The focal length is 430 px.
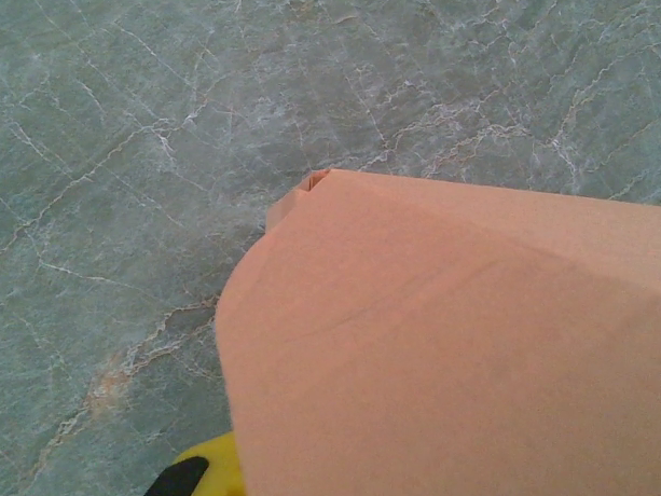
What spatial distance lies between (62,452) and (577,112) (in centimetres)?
24.8

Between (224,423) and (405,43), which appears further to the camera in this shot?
(405,43)

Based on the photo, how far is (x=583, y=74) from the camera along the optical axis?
8.02 inches

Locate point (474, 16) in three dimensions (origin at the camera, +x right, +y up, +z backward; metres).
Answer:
(0.065, 0.103, -0.188)

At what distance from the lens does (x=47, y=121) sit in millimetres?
136

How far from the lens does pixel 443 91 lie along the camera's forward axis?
7.08 inches

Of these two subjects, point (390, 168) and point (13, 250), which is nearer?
point (13, 250)

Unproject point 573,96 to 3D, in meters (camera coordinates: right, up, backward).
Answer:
(0.116, 0.072, -0.201)

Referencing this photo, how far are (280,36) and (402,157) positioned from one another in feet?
0.217

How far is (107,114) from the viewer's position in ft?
0.463

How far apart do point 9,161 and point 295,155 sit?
0.302ft

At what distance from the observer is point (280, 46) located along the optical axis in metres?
0.160

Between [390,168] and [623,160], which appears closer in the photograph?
[390,168]

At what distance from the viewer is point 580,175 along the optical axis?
0.649 ft

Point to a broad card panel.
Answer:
(455, 355)

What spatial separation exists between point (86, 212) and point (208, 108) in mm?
54

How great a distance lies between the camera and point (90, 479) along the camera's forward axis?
13.1 cm

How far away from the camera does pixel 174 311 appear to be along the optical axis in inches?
5.60
